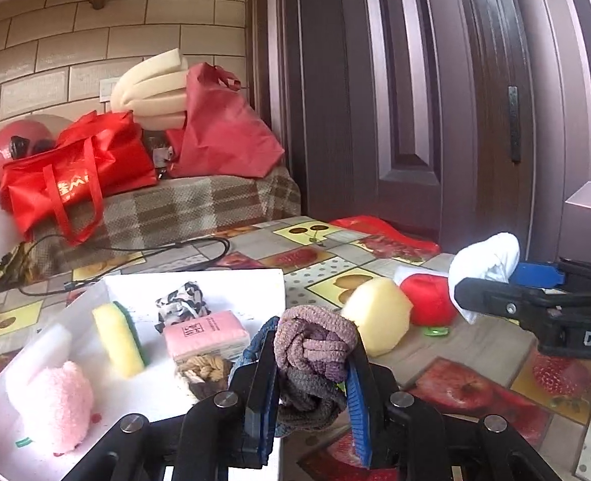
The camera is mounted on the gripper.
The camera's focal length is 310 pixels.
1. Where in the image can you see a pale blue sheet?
No pale blue sheet visible.
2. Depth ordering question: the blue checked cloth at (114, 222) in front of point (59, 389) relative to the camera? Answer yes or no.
Blue checked cloth not found.
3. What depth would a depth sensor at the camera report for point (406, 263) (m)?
0.451 metres.
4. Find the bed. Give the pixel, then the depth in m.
No bed in this image.
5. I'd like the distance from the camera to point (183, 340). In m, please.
0.245 metres.
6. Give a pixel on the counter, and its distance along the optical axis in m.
(475, 393), 0.193 metres
